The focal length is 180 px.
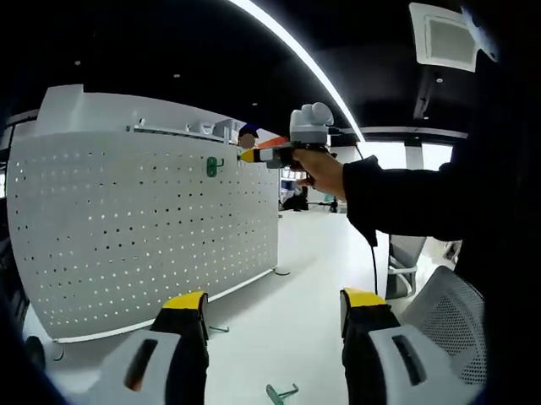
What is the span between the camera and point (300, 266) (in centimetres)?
60.1

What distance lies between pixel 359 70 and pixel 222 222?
3157 mm

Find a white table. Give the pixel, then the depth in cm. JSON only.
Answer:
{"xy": [287, 329], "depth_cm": 29.2}

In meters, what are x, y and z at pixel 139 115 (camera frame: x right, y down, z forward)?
(-1.998, -1.418, 1.868)

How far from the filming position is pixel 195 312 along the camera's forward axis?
7.6 centimetres

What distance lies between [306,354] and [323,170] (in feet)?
1.020

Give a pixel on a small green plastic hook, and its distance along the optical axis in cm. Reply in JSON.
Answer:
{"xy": [213, 166], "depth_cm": 36.3}

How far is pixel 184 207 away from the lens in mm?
319

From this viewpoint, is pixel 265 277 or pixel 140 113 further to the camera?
pixel 140 113

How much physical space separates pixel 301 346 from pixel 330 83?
2885mm

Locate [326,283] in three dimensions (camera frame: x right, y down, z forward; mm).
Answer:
(157, 216, 468)

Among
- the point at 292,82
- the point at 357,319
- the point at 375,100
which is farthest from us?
the point at 375,100

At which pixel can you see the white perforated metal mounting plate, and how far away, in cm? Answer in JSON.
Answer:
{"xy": [143, 228], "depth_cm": 25.4}

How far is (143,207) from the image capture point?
0.826 ft

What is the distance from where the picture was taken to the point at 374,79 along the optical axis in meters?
2.117

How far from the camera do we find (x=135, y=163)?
9.11 inches

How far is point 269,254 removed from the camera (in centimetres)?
54.8

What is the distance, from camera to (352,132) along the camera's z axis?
4.535 m

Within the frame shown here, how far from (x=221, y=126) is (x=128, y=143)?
2919mm

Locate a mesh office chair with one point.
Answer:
(452, 325)

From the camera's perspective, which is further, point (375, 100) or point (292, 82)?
point (375, 100)
